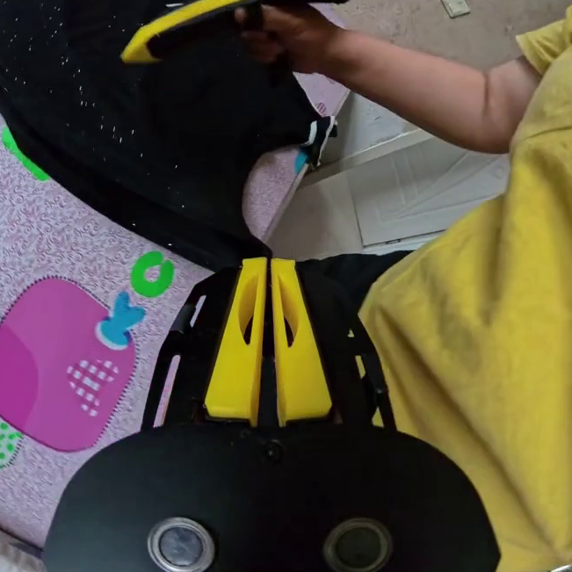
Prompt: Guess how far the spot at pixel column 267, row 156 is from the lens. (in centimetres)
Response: Roughly 36.0 centimetres from the viewpoint.

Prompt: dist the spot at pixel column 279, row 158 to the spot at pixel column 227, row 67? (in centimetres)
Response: The distance is about 18.1 centimetres.

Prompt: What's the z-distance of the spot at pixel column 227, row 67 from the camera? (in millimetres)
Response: Approximately 287 millimetres.

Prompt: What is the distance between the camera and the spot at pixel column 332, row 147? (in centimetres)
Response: Around 117.4 centimetres.

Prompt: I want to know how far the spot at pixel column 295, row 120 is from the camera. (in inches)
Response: It's about 15.9 inches away.

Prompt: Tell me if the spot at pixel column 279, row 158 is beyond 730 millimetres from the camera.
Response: no

